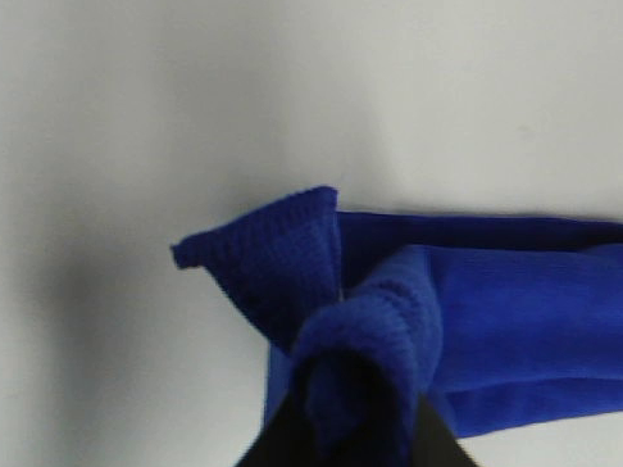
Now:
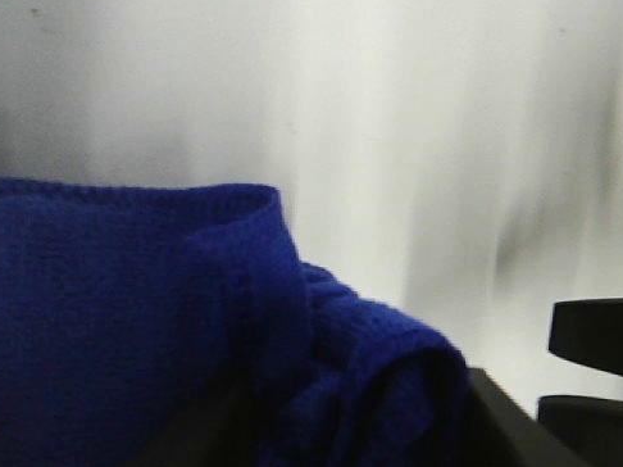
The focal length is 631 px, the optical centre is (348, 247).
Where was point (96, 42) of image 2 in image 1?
[494, 120]
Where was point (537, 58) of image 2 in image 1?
out of view
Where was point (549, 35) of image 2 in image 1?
out of view
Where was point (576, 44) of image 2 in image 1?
out of view
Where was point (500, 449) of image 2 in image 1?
on the gripper
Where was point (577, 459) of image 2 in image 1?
on the gripper
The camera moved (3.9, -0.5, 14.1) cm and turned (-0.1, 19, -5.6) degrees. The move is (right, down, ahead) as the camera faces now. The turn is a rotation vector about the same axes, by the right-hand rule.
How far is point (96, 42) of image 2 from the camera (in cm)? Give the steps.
Same point in image 1: (494, 120)
Lens distortion: small
Corrected for the turn = (494, 120) rotated by (0.1, -19, 5.6) degrees = (294, 126)
Shift in x = 294 − 96 = 198 px
Pixels from centre = 294 − 348 = -54 px
Depth = (focal length × move right − pixels from centre × move ahead) ÷ shift = (631 × 3.9 − (-54) × 14.1) ÷ 198 = (2460.9 − (-761.4)) ÷ 198 = 3222.3 ÷ 198 = 16.3 cm
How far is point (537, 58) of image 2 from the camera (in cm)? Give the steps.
Same point in image 1: out of view, so can't triangulate
Estimated depth ≈ 29.5 cm
